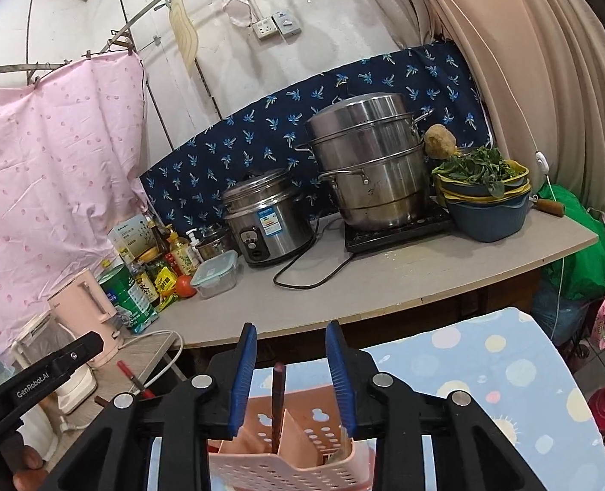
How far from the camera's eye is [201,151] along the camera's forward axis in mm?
986

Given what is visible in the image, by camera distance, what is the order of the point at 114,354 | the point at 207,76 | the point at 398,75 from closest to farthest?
1. the point at 114,354
2. the point at 398,75
3. the point at 207,76

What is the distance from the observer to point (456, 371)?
294 millimetres

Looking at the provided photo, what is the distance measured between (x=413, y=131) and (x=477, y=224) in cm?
25.8

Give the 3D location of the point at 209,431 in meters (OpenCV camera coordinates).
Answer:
(-0.026, 0.053, 0.059)

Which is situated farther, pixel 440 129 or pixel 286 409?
pixel 440 129

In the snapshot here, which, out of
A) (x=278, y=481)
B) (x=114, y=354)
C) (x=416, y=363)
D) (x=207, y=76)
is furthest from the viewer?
(x=207, y=76)

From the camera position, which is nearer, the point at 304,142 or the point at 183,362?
the point at 183,362

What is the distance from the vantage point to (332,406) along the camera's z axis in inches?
8.26

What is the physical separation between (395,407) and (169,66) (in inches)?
56.00

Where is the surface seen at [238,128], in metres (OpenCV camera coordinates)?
(-0.240, -0.452, 0.928)

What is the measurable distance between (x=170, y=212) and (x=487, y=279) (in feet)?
4.022

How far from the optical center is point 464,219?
1.683 ft

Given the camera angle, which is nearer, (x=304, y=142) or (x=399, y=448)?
(x=399, y=448)

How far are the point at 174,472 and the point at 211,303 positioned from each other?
2.412 ft

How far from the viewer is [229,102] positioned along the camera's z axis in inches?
39.30

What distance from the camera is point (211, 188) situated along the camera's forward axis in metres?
1.063

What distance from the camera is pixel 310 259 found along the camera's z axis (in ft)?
2.496

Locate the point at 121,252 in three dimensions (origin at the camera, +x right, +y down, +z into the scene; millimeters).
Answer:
(-658, 14, 808)

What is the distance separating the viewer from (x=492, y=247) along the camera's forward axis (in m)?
0.472

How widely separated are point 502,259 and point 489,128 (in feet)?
1.833

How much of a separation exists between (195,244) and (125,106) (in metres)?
0.762

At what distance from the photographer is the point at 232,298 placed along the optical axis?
70.6 cm
